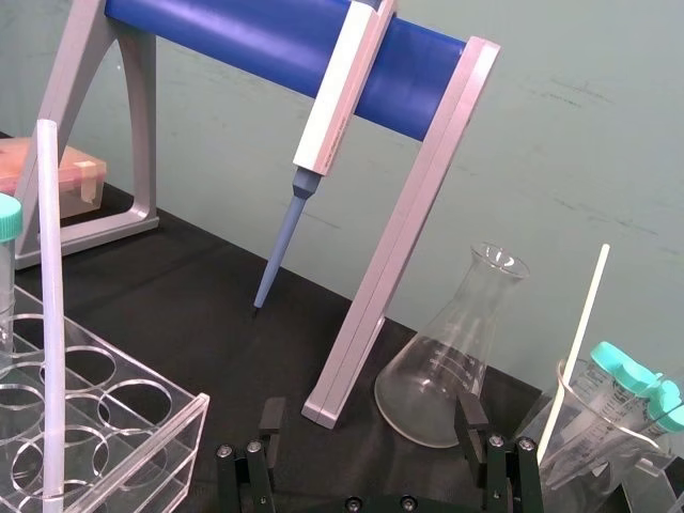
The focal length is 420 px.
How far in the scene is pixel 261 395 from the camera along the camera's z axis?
1.033ft

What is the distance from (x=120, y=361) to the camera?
0.208 meters

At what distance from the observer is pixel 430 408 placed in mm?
307

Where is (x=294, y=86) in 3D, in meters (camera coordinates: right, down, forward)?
(-0.036, -0.123, 0.291)

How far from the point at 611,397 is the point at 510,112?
44.4 cm

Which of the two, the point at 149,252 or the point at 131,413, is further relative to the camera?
the point at 149,252

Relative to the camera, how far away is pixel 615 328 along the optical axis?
64.9 cm

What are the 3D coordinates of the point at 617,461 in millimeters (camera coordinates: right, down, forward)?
(180, 131, 277)

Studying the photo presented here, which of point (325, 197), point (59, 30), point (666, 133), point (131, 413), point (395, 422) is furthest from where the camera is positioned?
point (59, 30)

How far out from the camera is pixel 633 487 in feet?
1.123

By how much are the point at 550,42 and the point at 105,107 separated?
81.1cm

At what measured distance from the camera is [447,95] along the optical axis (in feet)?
0.865

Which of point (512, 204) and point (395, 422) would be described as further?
point (512, 204)

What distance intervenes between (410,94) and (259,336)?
235 millimetres

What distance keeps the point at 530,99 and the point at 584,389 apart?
43.8cm

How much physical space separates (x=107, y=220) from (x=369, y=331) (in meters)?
0.309

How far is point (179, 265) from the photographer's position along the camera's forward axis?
0.431 m

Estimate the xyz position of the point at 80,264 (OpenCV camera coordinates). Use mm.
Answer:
(-242, 1, 380)

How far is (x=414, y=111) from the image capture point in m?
0.274

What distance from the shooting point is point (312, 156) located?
25.9 centimetres

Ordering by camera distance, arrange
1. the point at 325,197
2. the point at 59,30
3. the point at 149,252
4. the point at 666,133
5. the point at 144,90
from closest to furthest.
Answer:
the point at 144,90
the point at 149,252
the point at 666,133
the point at 325,197
the point at 59,30

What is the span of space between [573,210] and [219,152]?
0.611m

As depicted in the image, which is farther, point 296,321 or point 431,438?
point 296,321
